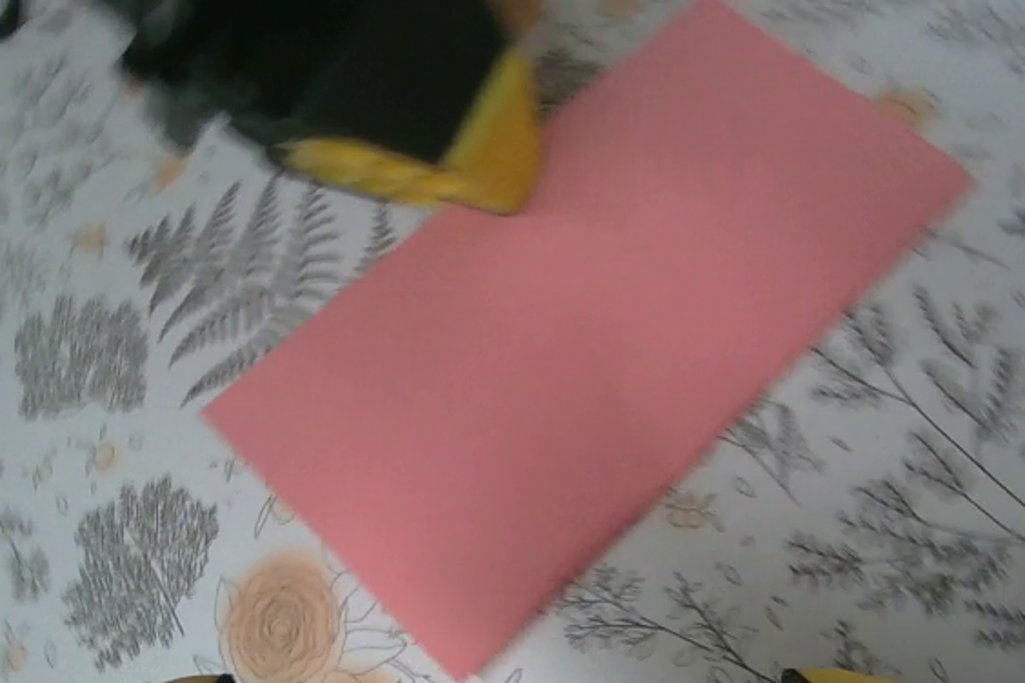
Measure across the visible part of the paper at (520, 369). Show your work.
Actual size ≈ 20.9 cm
Edge pixels: (334, 547), (827, 77)
Size in the image = √((827 - 334)² + (547 - 77)²) = 681 px
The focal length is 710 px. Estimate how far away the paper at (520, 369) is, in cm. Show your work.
Depth = focal length × actual size / size in the image = 710 × 20.9 / 681 = 21.8 cm
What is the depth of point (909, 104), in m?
0.209
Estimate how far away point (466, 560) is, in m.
0.203
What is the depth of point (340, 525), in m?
0.217
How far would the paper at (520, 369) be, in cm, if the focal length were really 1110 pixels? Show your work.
Depth = focal length × actual size / size in the image = 1110 × 20.9 / 681 = 34.1 cm
